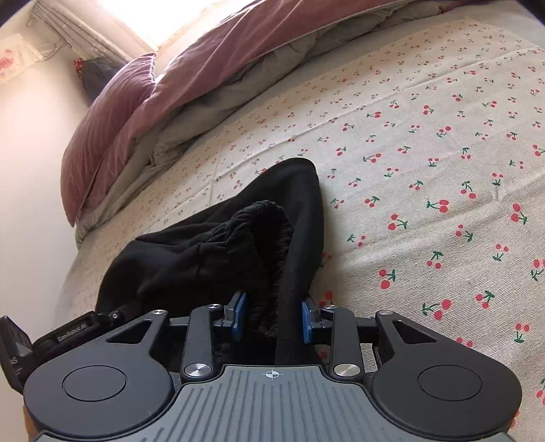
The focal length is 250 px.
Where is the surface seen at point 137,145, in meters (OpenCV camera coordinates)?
(-0.364, -0.234, 0.570)

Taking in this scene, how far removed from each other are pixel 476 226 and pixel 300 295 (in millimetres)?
127

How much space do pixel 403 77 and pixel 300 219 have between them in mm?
274

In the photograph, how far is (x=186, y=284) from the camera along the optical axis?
145mm

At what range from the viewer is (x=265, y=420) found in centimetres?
4.1

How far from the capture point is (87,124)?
60.1cm

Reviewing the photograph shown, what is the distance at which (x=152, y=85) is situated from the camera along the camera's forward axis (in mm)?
547

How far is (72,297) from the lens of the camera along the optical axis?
589 mm

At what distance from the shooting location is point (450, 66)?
21.5 centimetres

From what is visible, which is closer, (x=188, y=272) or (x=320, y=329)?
(x=320, y=329)

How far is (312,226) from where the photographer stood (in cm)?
15.1

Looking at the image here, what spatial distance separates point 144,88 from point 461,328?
77.4 centimetres

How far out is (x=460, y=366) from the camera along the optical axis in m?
0.05

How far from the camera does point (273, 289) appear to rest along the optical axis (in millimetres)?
137

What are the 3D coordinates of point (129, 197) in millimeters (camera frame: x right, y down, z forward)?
(-426, -109, 653)

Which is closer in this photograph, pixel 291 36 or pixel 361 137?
pixel 361 137

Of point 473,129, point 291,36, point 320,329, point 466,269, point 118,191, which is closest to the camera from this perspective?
point 320,329

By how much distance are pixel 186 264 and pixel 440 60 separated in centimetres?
40.0

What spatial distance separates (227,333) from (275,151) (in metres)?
0.27

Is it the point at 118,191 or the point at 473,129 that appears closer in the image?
the point at 473,129

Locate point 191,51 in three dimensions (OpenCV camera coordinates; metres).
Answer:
(-0.203, -0.448, 0.478)

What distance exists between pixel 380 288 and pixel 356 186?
0.315 feet

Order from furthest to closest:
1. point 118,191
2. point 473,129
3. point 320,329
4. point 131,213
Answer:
1. point 118,191
2. point 131,213
3. point 473,129
4. point 320,329
